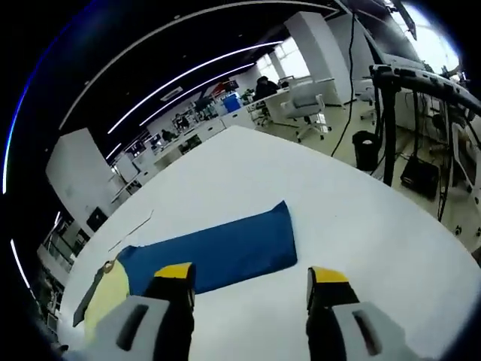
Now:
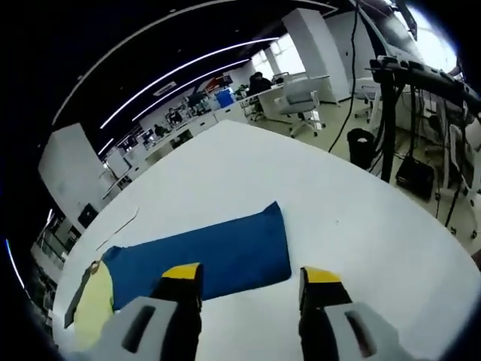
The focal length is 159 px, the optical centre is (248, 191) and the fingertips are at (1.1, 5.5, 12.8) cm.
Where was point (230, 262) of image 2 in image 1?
[239, 255]
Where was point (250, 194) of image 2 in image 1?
[259, 195]
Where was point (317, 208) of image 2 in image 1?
[320, 206]
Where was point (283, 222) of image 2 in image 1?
[290, 219]
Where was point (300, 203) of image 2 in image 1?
[304, 202]
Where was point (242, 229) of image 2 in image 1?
[251, 226]
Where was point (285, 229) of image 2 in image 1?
[292, 224]
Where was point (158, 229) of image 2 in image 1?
[172, 228]
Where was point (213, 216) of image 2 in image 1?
[223, 216]
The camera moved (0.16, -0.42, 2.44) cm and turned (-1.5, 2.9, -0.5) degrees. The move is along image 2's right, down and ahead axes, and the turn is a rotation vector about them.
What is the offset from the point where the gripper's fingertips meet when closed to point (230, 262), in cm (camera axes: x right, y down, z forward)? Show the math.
In image 1: (239, 255)
Lens distortion: small
With the camera's turn undone = (239, 255) rotated by (1.5, -2.9, 0.5) degrees = (230, 250)
Shift in y = 250 - 262 = -12 px
Pixels from centre = 250 - 191 = 59 px
Depth = (focal length · move down - pixels from centre · move ahead) / shift = (159 · (-0.42) - 59 · 2.44) / (-12) = (-66.78 - 143.96) / (-12) = -210.74 / (-12) = 17.6 cm
Right of the camera ≈ -2.2 cm
Down from the camera ≈ 8.5 cm
From the fingertips = (right, down, depth) - fingertips = (-2.2, 8.5, 17.6) - (1.1, 5.5, 12.8) = (-3.3, 3.0, 4.8) cm
Between the fingers? no
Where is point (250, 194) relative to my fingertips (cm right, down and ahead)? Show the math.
In image 1: (259, 195)
Lens distortion: small
With the camera's turn undone = (259, 195) rotated by (1.5, -2.9, 0.5) degrees = (251, 191)
Shift in y = 191 - 194 = -3 px, too small to triangulate
Estimated depth ≈ 25.3 cm
Right of the camera = (x - centre x) · depth / focal length = (250 - 248) · 25.3 / 159 = 0.3 cm
Down from the camera = (y - centre y) · depth / focal length = (194 - 191) · 25.3 / 159 = 0.5 cm
From the fingertips = (right, down, depth) - fingertips = (0.3, 0.5, 25.3) - (1.1, 5.5, 12.8) = (-0.8, -5.0, 12.5) cm
Between the fingers? no
